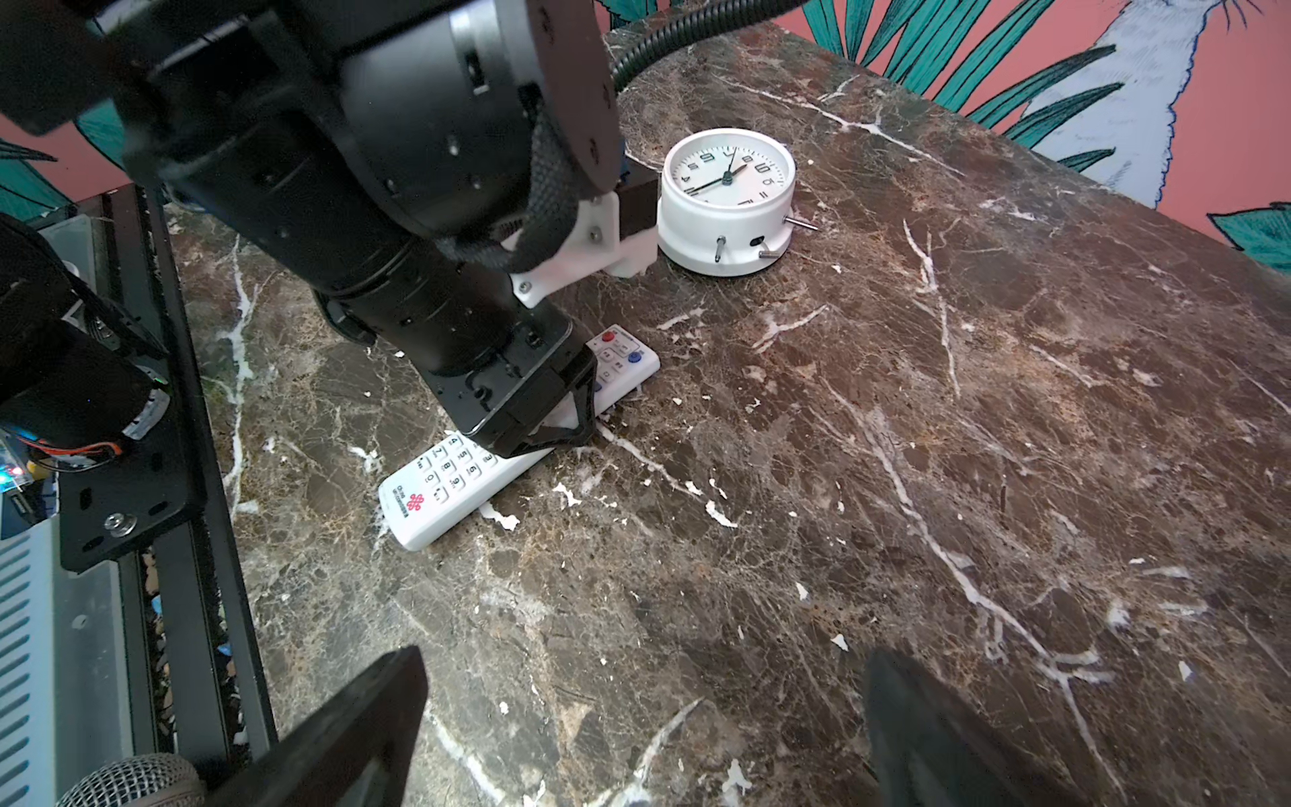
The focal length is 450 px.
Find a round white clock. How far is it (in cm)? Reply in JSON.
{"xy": [727, 202], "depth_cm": 34.2}
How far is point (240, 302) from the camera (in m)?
0.378
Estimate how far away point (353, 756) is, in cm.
7.1
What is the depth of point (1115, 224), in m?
0.376
